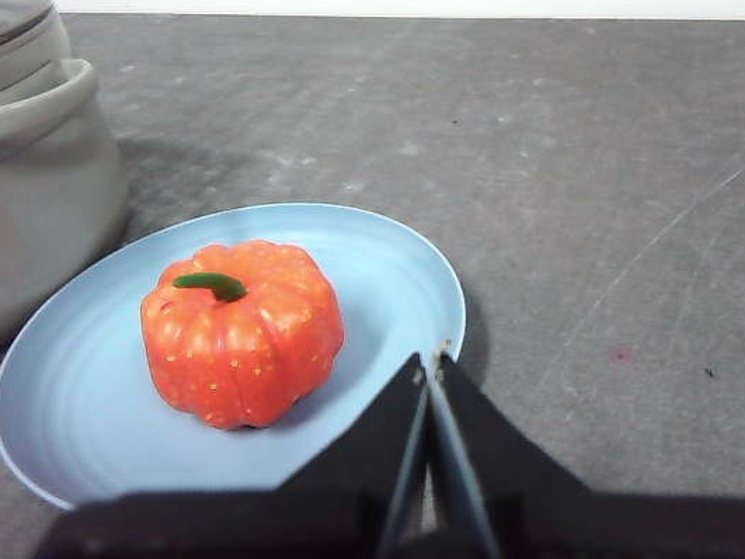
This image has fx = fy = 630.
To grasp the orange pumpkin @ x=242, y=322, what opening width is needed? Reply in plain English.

Around 7.5 centimeters, I'd say.

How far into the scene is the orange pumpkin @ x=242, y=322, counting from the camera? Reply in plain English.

It's 23.8 centimeters away.

